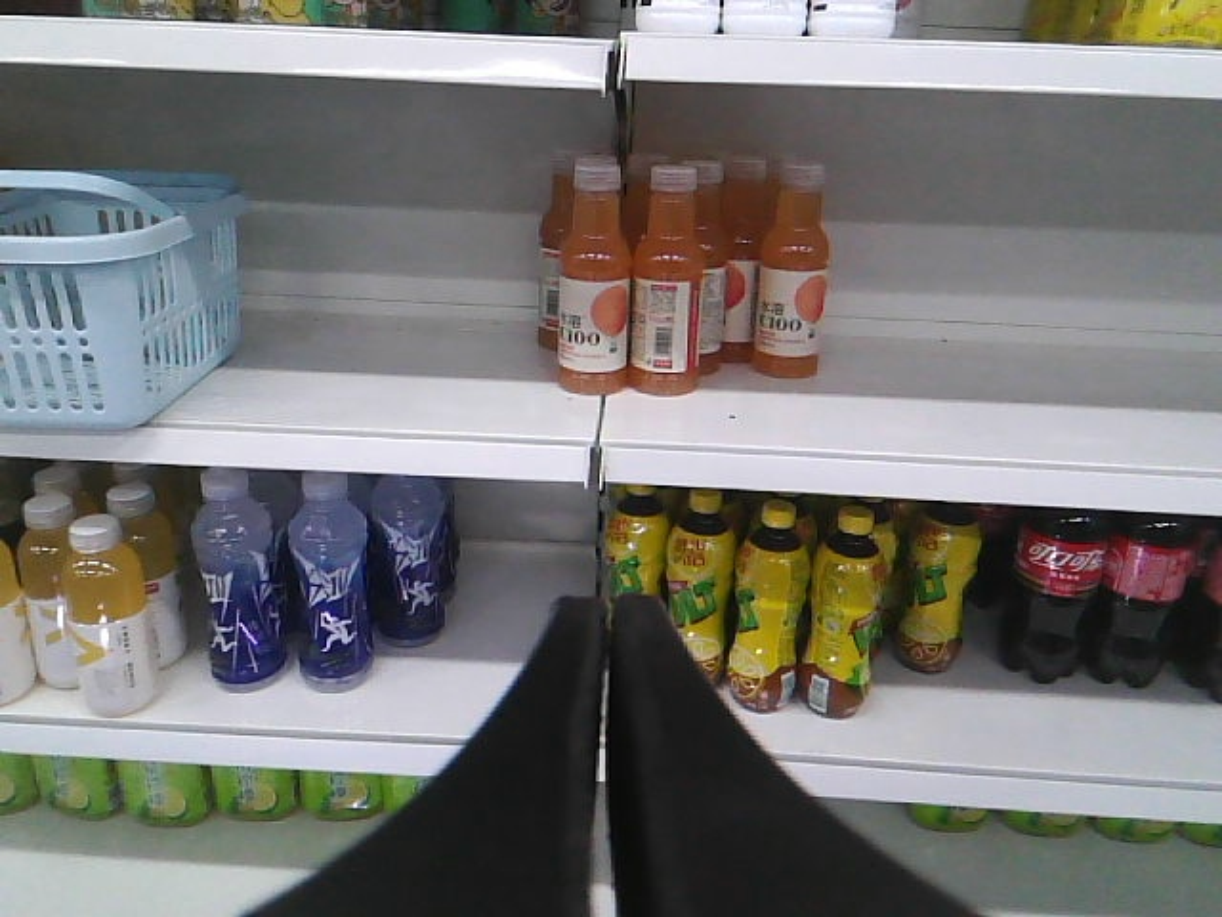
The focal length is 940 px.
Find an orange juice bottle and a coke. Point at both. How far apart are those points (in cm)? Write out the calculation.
Orange juice bottle: pixel (795, 253), depth ≈ 86.7 cm
Coke: pixel (1062, 543), depth ≈ 90.1 cm
Offset across the image ≈ 37.4 cm
Depth offset = 90.1 - 86.7 = 3.4 cm
Total distance = √(offset across the image² + depth offset²) = √(37.4² + 3.4²) = 37.6 cm
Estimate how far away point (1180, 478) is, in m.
0.724
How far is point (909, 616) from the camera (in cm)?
94.8
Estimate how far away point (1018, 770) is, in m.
0.845
